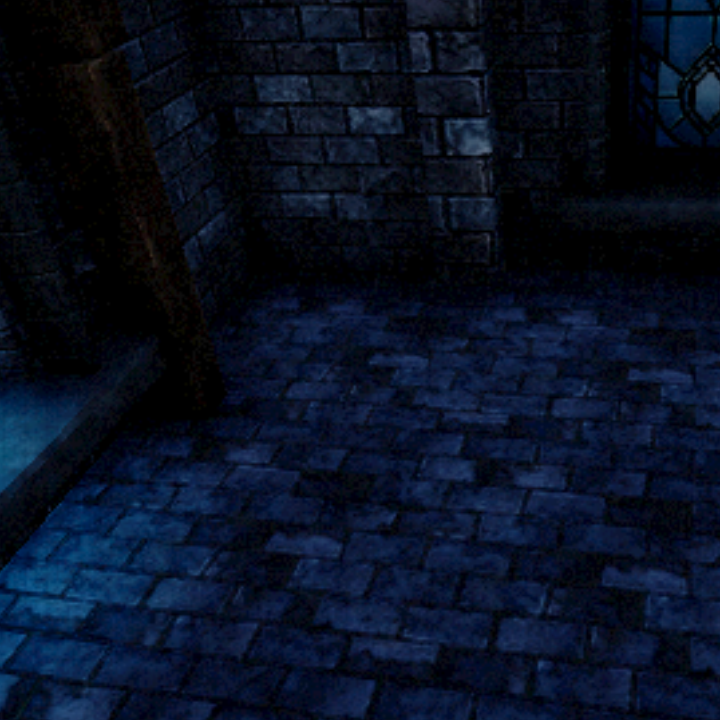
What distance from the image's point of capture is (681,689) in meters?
2.91

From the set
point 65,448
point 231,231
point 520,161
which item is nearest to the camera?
point 65,448

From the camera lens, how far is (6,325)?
3.99m

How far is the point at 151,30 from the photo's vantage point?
497 centimetres

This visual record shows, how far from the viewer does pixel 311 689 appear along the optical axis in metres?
3.23

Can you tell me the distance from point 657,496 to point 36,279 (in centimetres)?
287

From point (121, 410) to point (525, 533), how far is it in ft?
6.41

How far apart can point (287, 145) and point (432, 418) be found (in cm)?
217

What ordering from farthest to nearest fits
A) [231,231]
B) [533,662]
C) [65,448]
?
[231,231] → [65,448] → [533,662]

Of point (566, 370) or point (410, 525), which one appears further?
point (566, 370)

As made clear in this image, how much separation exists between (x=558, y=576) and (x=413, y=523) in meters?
0.73

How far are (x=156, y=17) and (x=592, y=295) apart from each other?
296 cm

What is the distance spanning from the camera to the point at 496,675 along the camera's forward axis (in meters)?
3.11

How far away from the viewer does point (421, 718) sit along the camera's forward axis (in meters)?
3.03

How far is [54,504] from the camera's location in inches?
173

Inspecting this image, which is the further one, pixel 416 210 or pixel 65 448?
pixel 416 210

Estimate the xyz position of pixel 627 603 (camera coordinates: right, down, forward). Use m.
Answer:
(1.09, 0.98, 3.27)

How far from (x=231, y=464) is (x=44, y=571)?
3.13 feet

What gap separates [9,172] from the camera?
368cm

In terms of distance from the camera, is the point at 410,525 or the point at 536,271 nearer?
the point at 410,525

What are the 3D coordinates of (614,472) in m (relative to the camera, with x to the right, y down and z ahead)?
(1.23, 0.54, 3.93)

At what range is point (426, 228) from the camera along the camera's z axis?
5.64 m

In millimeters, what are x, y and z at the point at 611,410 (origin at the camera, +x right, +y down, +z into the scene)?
(1337, 269, 4328)
